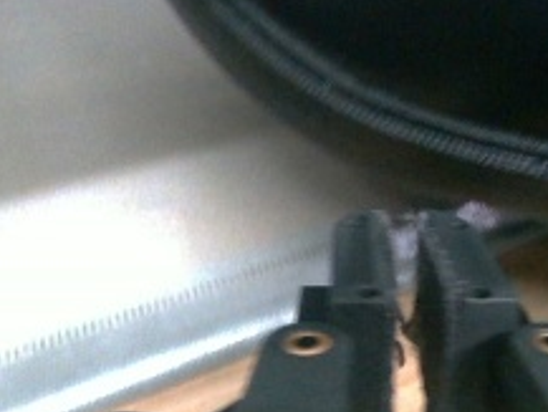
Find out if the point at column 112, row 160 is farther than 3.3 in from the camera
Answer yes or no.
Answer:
yes
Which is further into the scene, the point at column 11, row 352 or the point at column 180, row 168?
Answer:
The point at column 180, row 168 lies farther out.
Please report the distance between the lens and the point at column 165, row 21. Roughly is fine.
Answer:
Maybe 10 in.
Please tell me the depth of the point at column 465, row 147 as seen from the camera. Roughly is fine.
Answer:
The point at column 465, row 147 sits about 5 in away.
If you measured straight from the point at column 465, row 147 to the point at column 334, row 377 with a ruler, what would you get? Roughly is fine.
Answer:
About 3 in.
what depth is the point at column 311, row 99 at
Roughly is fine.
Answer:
I'd say 6 in.
